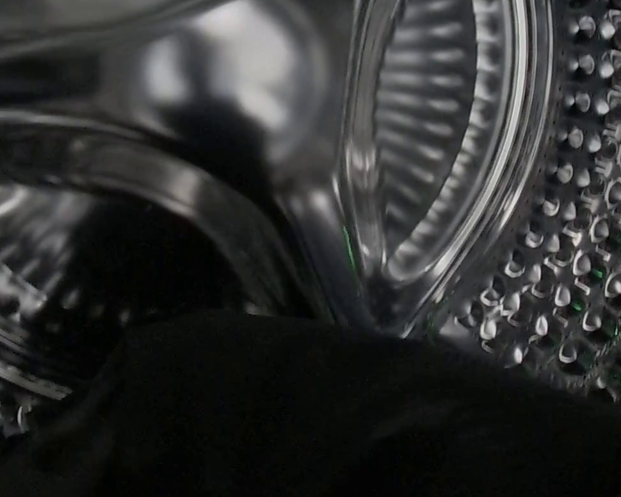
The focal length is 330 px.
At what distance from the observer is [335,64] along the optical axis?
0.460 feet

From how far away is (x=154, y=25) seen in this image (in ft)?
0.330

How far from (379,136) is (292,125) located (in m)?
0.057

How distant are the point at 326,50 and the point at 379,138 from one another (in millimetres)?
62

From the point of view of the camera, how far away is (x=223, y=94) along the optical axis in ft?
0.422

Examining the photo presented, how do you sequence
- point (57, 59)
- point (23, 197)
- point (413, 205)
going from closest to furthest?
point (57, 59), point (23, 197), point (413, 205)

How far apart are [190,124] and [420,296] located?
23.1 cm

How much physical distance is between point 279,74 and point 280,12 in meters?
0.027

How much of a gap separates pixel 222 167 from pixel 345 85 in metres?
0.071

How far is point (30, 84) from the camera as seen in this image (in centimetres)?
9.6

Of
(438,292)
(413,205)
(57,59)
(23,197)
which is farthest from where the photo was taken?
(438,292)

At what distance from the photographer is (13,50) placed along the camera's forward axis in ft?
0.283

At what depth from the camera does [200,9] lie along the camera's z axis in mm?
104

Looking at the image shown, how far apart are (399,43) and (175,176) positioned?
13.6 cm

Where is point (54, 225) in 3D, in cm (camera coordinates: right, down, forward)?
(-13.8, -0.8, 14.7)

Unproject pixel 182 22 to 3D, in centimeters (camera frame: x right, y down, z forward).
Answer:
(-4.7, -8.8, 10.4)

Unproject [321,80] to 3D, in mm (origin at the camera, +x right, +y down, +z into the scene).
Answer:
(8, -76, 142)

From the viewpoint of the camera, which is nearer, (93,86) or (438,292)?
(93,86)

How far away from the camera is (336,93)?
148mm

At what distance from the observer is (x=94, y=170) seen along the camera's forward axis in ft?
0.423

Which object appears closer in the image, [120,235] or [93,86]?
[93,86]

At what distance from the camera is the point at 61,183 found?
0.130 metres

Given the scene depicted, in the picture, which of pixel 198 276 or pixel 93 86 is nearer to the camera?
pixel 93 86
